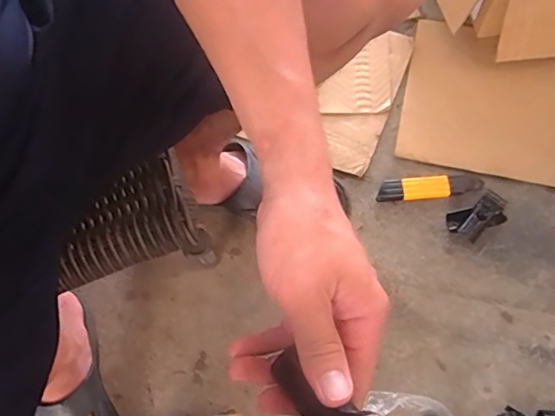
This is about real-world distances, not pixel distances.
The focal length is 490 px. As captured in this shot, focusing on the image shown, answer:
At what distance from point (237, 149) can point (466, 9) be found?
0.428 metres

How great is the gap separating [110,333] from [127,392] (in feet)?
0.271

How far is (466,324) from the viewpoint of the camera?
25.83 inches

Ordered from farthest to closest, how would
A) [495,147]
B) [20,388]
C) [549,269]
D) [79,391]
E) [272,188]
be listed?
[495,147] → [549,269] → [79,391] → [20,388] → [272,188]

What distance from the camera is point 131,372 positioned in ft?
2.138

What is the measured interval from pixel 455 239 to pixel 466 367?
17.7 cm

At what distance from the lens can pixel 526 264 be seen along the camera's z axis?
680 millimetres

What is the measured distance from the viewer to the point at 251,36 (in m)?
0.311

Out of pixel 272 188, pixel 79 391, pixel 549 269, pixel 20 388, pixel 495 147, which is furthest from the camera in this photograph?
pixel 495 147

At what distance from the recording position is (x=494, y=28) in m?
0.777

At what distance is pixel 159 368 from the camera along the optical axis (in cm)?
65.2

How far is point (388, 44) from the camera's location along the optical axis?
2.648 ft

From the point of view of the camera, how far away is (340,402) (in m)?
0.251

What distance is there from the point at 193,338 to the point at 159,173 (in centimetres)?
25.2

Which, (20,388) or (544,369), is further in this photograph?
(544,369)

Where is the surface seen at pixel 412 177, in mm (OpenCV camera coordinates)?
(198, -43, 717)

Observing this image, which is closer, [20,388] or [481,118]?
[20,388]

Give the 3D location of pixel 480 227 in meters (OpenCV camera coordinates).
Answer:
(0.285, 0.027, 0.680)

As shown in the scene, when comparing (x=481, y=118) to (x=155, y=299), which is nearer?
(x=155, y=299)

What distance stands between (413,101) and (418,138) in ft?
0.221

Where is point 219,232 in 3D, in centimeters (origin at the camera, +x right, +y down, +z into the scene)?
(-8.3, 3.6, 71.6)

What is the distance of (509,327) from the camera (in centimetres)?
65.1

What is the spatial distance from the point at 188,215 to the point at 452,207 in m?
0.396
